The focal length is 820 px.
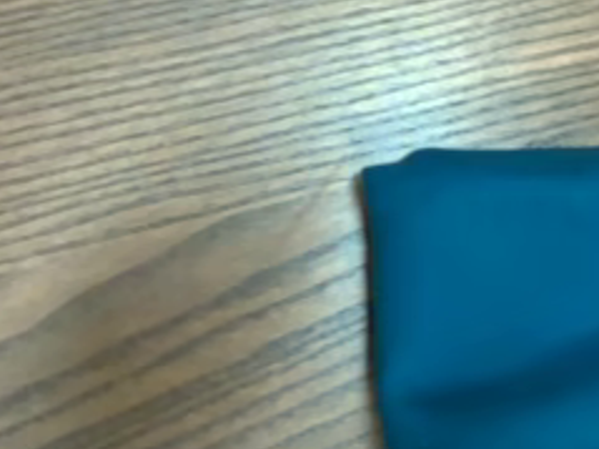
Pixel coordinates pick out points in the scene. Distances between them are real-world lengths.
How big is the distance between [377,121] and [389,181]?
0.097 feet

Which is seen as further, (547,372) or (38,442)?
(38,442)

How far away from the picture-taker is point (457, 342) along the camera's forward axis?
0.752ft

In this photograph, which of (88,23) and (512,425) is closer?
(512,425)

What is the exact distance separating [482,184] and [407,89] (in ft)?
0.14

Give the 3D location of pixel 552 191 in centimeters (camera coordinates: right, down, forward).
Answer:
(7.4, -1.0, 23.1)

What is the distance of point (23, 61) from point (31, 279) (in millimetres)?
64

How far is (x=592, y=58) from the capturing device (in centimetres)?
25.8

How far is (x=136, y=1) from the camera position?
0.26m

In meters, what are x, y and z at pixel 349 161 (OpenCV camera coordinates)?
(0.017, -0.019, 0.256)

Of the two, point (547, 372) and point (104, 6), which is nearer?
point (547, 372)

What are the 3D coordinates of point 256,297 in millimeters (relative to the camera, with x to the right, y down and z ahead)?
(-12, 22, 254)

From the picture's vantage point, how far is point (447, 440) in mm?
223

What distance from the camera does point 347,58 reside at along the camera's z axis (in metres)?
0.26

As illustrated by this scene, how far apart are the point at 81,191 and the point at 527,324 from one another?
0.14 meters

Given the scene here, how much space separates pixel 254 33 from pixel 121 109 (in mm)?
46

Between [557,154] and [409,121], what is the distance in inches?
1.87

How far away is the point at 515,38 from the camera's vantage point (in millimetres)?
258

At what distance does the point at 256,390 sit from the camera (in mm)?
252

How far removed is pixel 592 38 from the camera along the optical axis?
0.847ft

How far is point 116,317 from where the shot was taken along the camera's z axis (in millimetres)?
253
